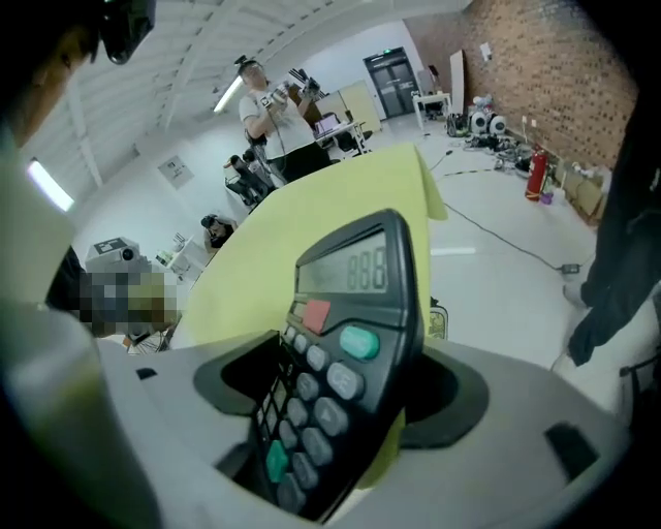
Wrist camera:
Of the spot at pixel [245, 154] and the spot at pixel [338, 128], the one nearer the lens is the spot at pixel [338, 128].
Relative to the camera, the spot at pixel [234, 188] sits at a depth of 301 centimetres.
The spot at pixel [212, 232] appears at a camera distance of 232 centimetres.
